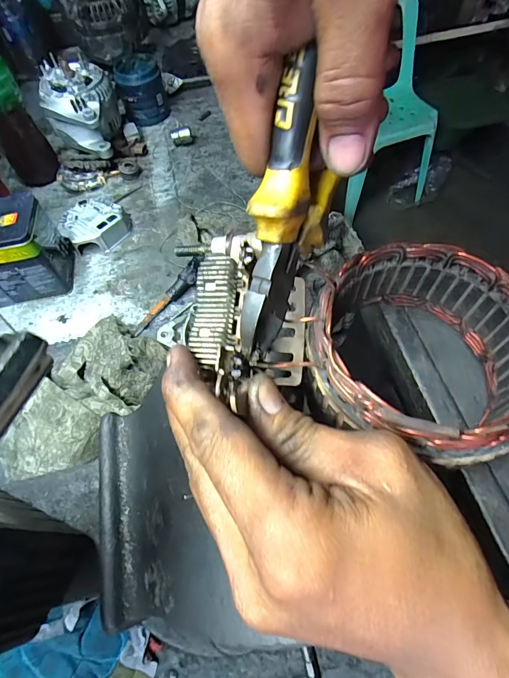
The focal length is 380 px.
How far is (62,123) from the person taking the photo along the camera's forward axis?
657 mm

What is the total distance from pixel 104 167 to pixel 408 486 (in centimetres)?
75.9

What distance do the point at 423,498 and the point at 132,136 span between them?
825mm

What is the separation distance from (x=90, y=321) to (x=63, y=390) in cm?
14.7

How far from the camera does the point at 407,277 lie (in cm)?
22.3

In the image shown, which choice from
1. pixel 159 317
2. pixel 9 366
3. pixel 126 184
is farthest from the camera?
pixel 126 184

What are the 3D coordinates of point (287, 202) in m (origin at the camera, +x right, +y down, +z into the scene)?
(0.012, -0.052, 0.141)

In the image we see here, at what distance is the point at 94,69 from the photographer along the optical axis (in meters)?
0.657

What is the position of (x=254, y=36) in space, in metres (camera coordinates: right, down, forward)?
(0.000, -0.097, 0.115)

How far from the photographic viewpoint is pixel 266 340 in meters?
0.171

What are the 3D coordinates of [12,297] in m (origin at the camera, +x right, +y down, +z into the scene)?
(-0.366, -0.064, 0.564)

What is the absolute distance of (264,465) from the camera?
0.128m

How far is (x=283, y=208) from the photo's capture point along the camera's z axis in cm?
14.0

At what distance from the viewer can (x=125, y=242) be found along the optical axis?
0.632m

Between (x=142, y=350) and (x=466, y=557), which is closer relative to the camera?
(x=466, y=557)

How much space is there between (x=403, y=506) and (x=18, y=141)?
31.40 inches

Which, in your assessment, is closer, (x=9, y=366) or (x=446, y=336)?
(x=9, y=366)

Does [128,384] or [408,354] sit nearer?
[408,354]

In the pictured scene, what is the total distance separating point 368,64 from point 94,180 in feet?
2.316

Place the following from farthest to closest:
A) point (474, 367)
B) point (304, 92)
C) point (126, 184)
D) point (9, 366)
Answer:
point (126, 184), point (474, 367), point (304, 92), point (9, 366)

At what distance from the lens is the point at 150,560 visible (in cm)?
25.7

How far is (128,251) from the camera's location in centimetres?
62.3

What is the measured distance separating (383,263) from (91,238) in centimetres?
52.6
